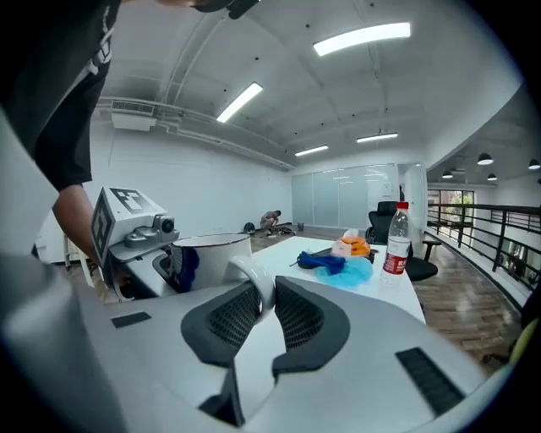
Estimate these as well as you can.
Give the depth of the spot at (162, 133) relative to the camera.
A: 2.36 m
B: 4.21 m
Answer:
A
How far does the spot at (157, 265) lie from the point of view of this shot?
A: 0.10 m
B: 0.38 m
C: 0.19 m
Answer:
A
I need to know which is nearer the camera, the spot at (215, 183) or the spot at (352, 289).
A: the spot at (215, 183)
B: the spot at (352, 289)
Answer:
B
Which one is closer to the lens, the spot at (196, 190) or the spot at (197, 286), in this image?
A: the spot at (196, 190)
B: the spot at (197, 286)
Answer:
B
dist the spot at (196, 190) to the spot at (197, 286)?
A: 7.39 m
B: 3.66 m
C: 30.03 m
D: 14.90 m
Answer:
B
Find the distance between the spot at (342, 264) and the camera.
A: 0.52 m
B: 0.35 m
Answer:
B
